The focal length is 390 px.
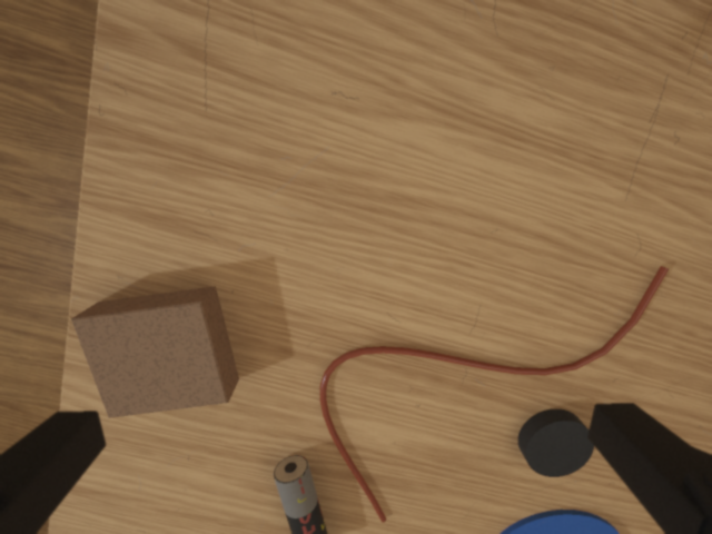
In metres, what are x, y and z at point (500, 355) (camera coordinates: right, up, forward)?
(0.083, -0.051, 0.223)

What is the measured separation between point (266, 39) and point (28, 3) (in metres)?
0.947

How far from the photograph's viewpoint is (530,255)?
8.11 inches

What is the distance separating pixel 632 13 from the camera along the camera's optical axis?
0.571 ft

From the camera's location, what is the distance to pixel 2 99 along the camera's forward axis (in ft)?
2.679

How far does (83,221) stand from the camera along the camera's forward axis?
195 millimetres

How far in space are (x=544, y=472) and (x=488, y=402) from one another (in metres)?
0.055

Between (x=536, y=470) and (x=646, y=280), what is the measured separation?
127mm

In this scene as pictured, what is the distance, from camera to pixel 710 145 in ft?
0.629

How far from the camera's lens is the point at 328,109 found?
7.18 inches

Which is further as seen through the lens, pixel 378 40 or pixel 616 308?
pixel 616 308

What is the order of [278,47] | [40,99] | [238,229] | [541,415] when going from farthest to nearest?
[40,99], [541,415], [238,229], [278,47]

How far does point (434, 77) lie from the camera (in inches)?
7.07

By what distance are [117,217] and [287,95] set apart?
0.342ft

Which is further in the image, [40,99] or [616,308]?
[40,99]

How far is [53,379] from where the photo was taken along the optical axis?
1.013 metres

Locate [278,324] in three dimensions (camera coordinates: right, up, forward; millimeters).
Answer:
(-42, -31, 214)
